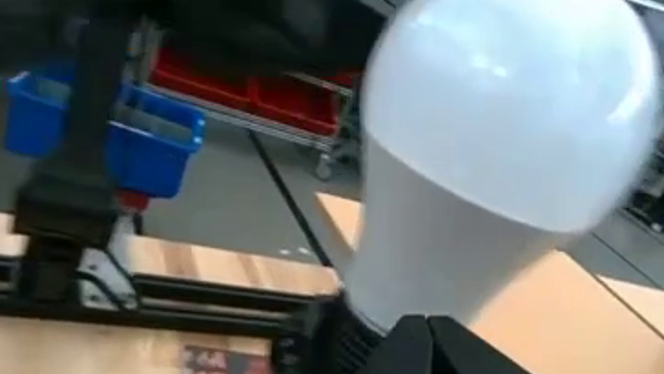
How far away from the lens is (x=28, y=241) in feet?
1.86

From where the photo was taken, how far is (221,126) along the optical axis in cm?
380.3

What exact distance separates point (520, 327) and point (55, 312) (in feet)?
2.29

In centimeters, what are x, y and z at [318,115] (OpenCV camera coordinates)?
(-7.3, -41.2, 353.2)

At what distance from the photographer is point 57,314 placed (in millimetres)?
585

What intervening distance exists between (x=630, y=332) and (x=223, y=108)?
8.496 feet

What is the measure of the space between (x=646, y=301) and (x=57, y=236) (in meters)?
1.50

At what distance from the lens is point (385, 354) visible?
8.3cm

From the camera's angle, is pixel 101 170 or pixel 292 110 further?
pixel 292 110

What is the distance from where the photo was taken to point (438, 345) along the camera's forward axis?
86 millimetres

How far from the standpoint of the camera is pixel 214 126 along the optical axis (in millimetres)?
3754

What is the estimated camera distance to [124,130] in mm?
1864

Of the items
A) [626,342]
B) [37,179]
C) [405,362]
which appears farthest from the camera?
[626,342]

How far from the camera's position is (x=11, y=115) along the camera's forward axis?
1.83 meters

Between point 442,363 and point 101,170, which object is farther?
point 101,170

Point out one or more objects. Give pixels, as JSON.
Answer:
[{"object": "dark socket", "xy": [309, 356]}]

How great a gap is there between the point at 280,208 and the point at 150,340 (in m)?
2.40

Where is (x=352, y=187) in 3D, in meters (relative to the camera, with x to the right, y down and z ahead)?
(0.139, 0.006, 3.740)
